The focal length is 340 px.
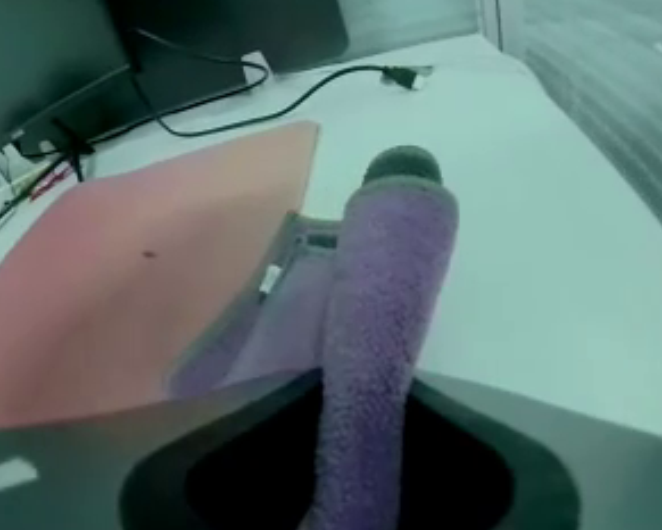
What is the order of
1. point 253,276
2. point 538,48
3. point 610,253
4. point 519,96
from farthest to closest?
1. point 538,48
2. point 519,96
3. point 253,276
4. point 610,253

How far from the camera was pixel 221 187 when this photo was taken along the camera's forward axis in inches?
12.35

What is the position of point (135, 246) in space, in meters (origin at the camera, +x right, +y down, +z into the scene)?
(-0.176, -0.012, 0.295)

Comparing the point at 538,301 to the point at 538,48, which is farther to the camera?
the point at 538,48

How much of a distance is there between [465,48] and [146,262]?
452 mm

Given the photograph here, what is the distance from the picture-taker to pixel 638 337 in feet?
0.392

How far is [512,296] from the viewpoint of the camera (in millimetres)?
156

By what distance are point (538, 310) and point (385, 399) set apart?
98mm

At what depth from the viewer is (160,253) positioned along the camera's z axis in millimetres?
275

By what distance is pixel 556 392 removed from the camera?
123mm

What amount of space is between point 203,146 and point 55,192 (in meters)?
0.350

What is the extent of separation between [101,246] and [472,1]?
1.917 feet

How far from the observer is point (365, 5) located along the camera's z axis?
1.413ft

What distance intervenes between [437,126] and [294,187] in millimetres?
135

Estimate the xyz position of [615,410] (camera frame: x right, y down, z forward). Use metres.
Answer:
(0.108, 0.062, 0.108)

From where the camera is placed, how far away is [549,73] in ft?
1.152

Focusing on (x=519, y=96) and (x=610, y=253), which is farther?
(x=519, y=96)

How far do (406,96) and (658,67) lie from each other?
0.239m

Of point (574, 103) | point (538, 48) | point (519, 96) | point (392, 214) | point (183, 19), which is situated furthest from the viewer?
point (183, 19)

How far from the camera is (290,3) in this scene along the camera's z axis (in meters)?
0.401

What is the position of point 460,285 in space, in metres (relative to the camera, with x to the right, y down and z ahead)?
(0.066, 0.012, 0.171)

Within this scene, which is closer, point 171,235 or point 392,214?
point 392,214

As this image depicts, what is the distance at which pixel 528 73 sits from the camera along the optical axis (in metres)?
0.291
